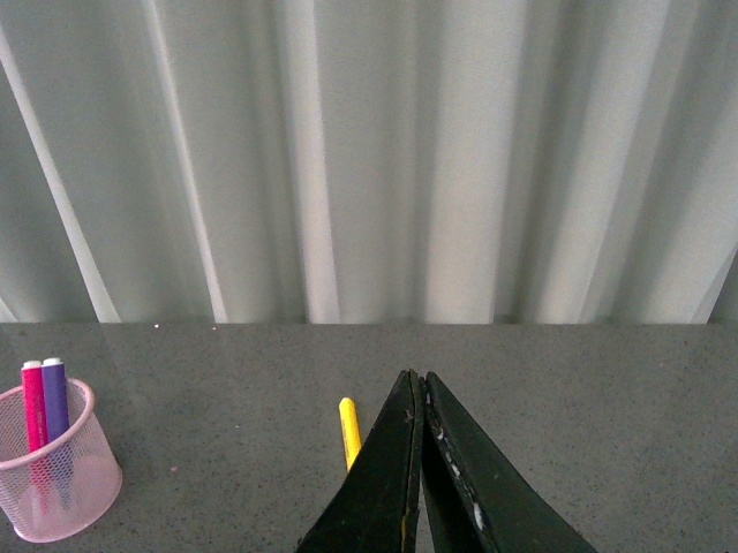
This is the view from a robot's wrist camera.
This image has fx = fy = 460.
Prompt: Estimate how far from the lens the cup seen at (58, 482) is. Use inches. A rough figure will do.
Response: 13 in.

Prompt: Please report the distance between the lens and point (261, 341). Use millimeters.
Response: 599 mm.

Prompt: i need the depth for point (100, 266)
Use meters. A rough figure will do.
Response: 0.58 m.

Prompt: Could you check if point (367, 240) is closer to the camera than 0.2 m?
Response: No.

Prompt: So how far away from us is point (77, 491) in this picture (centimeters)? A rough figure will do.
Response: 36 cm.

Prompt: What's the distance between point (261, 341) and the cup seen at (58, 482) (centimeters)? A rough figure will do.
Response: 28 cm.

